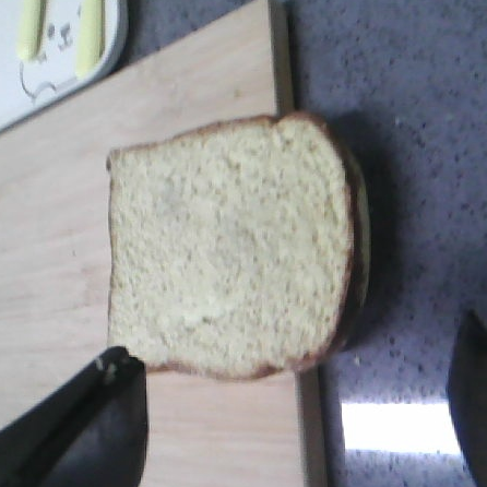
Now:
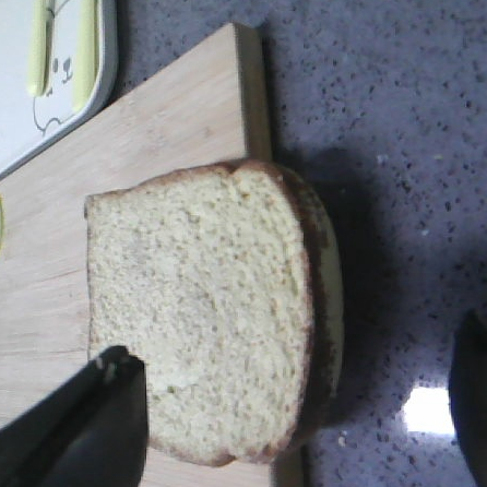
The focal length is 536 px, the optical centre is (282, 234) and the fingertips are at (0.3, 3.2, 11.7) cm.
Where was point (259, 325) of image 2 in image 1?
[300, 252]
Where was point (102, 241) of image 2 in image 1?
[127, 192]
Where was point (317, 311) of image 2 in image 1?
[356, 237]
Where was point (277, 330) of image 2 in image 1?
[319, 254]
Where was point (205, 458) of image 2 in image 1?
[244, 373]
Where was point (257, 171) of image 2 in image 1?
[301, 120]
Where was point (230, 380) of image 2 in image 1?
[271, 302]
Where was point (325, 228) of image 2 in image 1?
[358, 172]
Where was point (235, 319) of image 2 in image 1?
[276, 249]
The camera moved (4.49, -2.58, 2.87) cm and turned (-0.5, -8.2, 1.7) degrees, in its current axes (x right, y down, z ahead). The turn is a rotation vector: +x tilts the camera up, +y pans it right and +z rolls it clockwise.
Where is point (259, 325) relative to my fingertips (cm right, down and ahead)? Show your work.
In image 1: (300, 252)
Lens distortion: small
With the camera's turn undone = (300, 252) rotated by (0.5, 8.2, -1.7) degrees = (378, 246)
Parallax in x = 378 - 259 = 119 px
Pixels from centre = 378 - 282 = 96 px
Depth = (focal length * move right - pixels from centre * move ahead) / parallax = (536 * 4.49 - 96 * 2.87) / 119 = (2406.64 - 275.52) / 119 = 2131.12 / 119 = 17.9 cm
Right of the camera = (x - centre x) * depth / focal length = (259 - 282) * 17.9 / 536 = -0.8 cm
Down from the camera = (y - centre y) * depth / focal length = (325 - 234) * 17.9 / 536 = 3.0 cm
From the fingertips = (right, down, depth) - fingertips = (-0.8, 3.0, 17.9) - (0.3, 3.2, 11.7) = (-1.1, -0.2, 6.2) cm
Between the fingers? no
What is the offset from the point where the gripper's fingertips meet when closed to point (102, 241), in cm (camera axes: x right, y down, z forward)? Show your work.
In image 1: (127, 192)
Lens distortion: small
With the camera's turn undone = (127, 192) rotated by (0.5, 8.2, -1.7) degrees = (206, 192)
Parallax in x = 206 - 102 = 104 px
Pixels from centre = 206 - 282 = -76 px
Depth = (focal length * move right - pixels from centre * move ahead) / parallax = (536 * 4.49 - (-76) * 2.87) / 104 = (2406.64 - (-218.12)) / 104 = 2624.76 / 104 = 25.2 cm
Right of the camera = (x - centre x) * depth / focal length = (102 - 282) * 25.2 / 536 = -8.5 cm
Down from the camera = (y - centre y) * depth / focal length = (241 - 234) * 25.2 / 536 = 0.3 cm
From the fingertips = (right, down, depth) - fingertips = (-8.5, 0.3, 25.2) - (0.3, 3.2, 11.7) = (-8.8, -2.9, 13.5) cm
Between the fingers? no
